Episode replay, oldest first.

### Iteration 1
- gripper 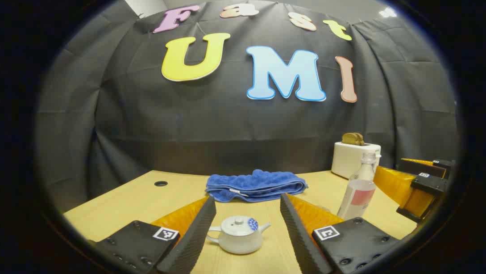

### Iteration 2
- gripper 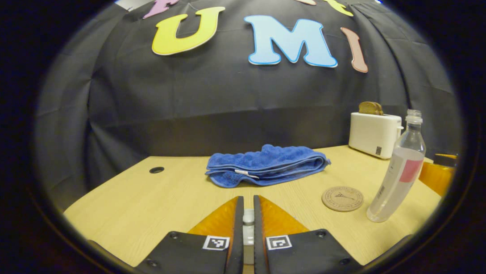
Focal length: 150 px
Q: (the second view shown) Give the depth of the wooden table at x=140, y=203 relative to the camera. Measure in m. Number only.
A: 0.235
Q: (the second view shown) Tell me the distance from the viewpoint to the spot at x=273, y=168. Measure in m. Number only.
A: 0.362
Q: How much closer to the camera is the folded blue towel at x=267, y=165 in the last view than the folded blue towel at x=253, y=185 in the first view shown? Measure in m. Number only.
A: 0.082
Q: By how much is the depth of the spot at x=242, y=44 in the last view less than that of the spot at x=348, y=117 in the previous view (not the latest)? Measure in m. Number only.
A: 0.144
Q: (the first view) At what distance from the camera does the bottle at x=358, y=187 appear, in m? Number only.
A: 0.167
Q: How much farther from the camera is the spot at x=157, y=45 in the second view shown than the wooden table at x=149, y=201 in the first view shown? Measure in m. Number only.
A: 0.086
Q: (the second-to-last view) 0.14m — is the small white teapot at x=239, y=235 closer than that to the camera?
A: no
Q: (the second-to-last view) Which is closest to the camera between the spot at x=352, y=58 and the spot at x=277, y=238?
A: spot at x=277, y=238
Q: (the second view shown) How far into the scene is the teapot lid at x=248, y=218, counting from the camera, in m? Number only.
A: 0.093
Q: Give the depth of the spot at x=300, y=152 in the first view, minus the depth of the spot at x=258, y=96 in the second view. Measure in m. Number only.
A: 0.120
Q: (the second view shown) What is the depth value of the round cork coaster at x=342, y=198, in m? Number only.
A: 0.215
